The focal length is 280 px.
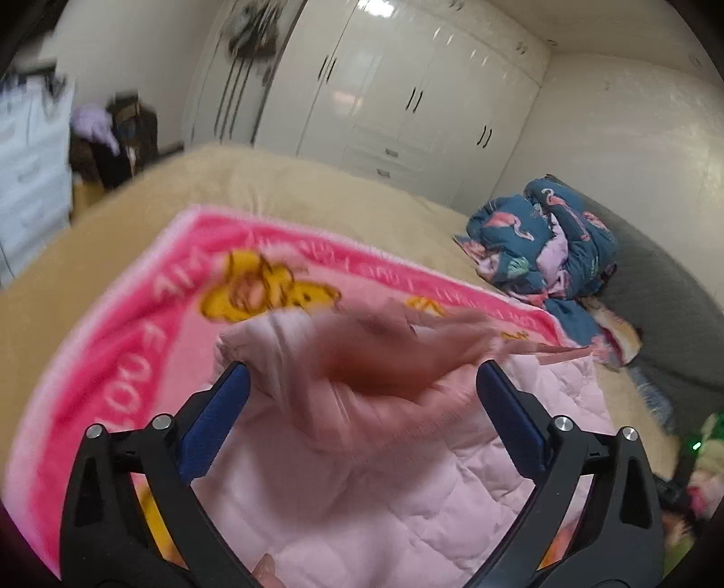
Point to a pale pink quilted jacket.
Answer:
(407, 489)

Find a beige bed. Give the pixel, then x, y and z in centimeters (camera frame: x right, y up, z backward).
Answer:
(272, 190), at (-28.8, 31.3, -82.6)

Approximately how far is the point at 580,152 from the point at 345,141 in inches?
80.56

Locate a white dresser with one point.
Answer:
(27, 158)

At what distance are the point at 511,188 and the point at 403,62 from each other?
157.3cm

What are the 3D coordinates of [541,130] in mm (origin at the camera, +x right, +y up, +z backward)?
(1750, 1538, -1971)

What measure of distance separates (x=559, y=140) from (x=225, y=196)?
8.678ft

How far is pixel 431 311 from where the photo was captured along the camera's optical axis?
558 mm

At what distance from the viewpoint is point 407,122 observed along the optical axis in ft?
6.961

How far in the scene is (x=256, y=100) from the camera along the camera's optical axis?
2.122 metres

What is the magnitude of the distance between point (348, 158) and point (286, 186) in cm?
157.8

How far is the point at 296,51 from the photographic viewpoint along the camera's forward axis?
1606mm

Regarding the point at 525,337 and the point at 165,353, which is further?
the point at 525,337

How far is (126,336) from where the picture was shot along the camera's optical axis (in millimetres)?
235

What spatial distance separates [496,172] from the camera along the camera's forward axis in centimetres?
248.7

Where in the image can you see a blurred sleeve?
[362, 358]

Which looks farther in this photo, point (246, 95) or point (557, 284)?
point (246, 95)

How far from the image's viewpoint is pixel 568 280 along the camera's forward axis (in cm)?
89.0

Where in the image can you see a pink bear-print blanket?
(113, 362)

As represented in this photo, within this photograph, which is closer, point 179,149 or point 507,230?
point 507,230

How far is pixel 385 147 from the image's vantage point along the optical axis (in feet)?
7.388

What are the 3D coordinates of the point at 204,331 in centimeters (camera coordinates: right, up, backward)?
(-20.0, -5.5, -31.2)
